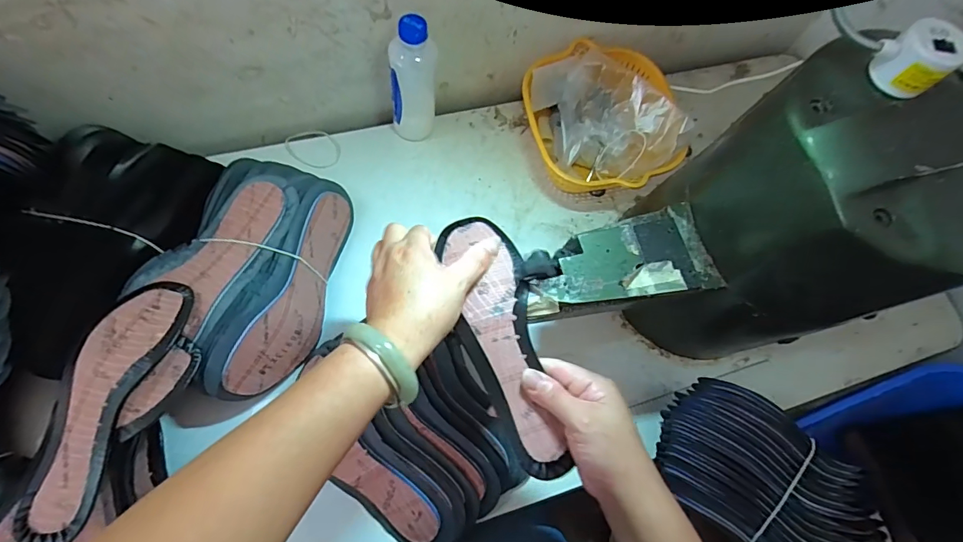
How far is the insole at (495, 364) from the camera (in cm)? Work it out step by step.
Opposite edges: (486, 218), (554, 480)
Physical span ≈ 22.5 cm
Span in pixels = √((554 − 486)² + (480 − 218)²) = 271 px
Focal length ≈ 450 px
Distance = focal length × physical span / span in pixels = 450 × 22.5 / 271 = 37.4 cm
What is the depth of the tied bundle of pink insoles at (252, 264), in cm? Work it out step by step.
Opposite edges: (351, 200), (196, 380)
Physical span ≈ 26.8 cm
Span in pixels = √((351 − 196)² + (380 − 200)²) = 238 px
Distance = focal length × physical span / span in pixels = 450 × 26.8 / 238 = 50.7 cm
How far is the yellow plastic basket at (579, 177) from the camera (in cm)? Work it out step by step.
Opposite edges: (580, 37), (627, 189)
Physical span ≈ 21.3 cm
Span in pixels = √((627 − 580)² + (189 − 37)²) = 159 px
Distance = focal length × physical span / span in pixels = 450 × 21.3 / 159 = 60.3 cm
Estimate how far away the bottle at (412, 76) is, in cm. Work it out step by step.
Opposite edges: (412, 12), (412, 141)
Physical span ≈ 15.9 cm
Span in pixels = 141 − 12 = 129 px
Distance = focal length × physical span / span in pixels = 450 × 15.9 / 129 = 55.5 cm
